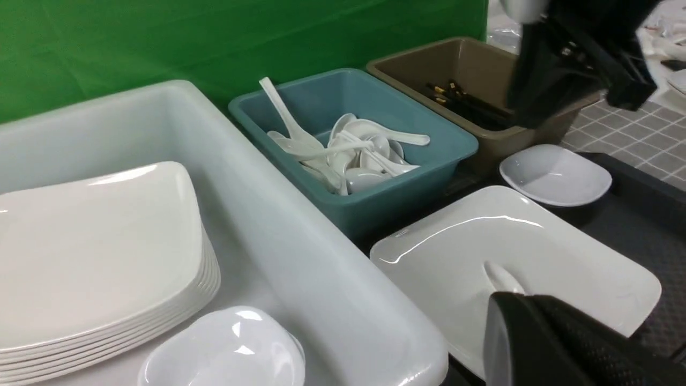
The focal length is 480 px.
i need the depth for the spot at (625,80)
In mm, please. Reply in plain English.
Measured from the camera, the spot at (625,80) is 275 mm away.

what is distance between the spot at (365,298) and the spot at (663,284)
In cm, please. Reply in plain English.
The spot at (365,298) and the spot at (663,284) are 37 cm apart.

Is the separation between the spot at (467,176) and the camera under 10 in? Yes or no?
no

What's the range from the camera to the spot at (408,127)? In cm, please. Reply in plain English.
Looking through the camera, the spot at (408,127) is about 71 cm away.

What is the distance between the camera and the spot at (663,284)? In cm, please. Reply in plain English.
The camera is separated from the spot at (663,284) by 53 cm.

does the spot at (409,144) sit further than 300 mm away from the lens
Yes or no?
yes

